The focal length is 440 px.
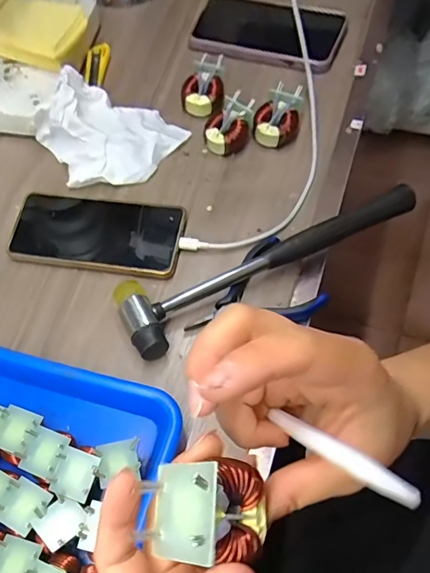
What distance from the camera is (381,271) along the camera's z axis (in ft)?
5.380

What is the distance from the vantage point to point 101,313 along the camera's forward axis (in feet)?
1.333

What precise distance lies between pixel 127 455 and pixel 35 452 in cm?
7.0

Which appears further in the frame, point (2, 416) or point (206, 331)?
point (2, 416)

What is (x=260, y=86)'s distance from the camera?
0.612 metres

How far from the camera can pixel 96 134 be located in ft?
1.664

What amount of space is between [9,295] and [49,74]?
24.5 cm

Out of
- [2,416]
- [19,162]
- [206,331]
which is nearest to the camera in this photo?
[206,331]

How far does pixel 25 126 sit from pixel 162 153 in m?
0.148

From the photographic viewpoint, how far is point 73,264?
43.8cm

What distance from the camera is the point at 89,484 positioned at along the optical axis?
0.276 m

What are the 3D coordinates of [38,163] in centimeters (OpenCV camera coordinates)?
(-19.5, -11.7, 51.8)

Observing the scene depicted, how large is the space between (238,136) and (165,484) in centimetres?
41.1

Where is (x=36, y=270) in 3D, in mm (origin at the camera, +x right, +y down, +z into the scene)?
(-177, -9, 436)

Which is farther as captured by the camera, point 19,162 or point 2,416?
point 19,162

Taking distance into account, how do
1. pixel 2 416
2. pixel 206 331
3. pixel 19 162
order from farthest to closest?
pixel 19 162
pixel 2 416
pixel 206 331

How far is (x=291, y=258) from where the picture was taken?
0.423m

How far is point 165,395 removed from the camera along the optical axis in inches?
13.22

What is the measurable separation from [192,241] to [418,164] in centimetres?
125.4

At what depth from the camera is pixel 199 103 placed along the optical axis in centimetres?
53.9

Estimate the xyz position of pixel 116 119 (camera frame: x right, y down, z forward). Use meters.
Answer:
(-0.110, -0.153, 0.530)

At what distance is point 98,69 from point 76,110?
0.112m
